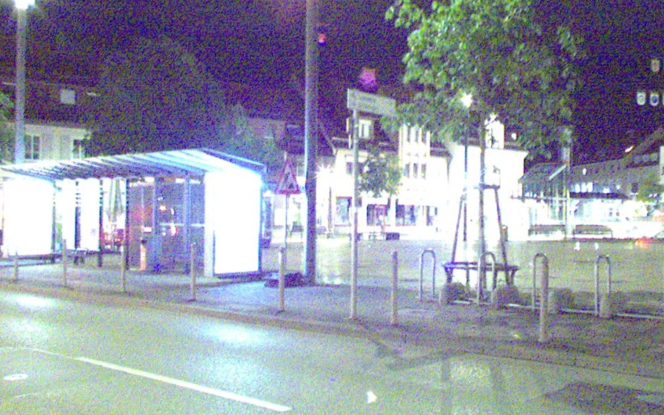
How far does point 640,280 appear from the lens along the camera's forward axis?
1522 centimetres

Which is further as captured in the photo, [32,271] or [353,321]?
[32,271]

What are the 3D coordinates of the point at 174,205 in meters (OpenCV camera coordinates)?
(-3.91, -0.04, 18.20)

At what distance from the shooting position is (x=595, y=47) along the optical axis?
11.7 meters

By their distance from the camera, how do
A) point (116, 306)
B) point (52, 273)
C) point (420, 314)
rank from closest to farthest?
point (420, 314)
point (116, 306)
point (52, 273)

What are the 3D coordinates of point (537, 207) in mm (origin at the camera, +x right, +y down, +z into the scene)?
(13066, 12, 46876)

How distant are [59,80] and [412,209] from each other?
32.1 meters

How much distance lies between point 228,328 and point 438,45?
5476 mm

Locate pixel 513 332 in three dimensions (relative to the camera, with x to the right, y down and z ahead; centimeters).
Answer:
(214, 143, 866)

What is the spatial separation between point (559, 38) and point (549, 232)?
92.8 feet

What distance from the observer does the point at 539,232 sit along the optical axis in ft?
128

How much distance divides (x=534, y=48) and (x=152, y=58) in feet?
84.5

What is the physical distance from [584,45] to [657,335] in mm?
5159

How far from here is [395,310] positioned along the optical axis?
10.7 metres

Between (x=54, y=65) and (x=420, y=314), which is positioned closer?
(x=420, y=314)

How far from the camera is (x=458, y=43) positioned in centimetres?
1104

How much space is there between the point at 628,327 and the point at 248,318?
16.1 ft

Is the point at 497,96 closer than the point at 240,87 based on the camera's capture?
Yes

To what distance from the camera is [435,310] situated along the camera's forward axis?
10606mm

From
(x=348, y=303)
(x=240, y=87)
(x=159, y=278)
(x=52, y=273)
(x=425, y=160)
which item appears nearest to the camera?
(x=348, y=303)

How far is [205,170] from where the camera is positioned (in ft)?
51.6

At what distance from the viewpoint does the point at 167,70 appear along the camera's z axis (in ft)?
114

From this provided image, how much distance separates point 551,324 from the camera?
29.8 feet
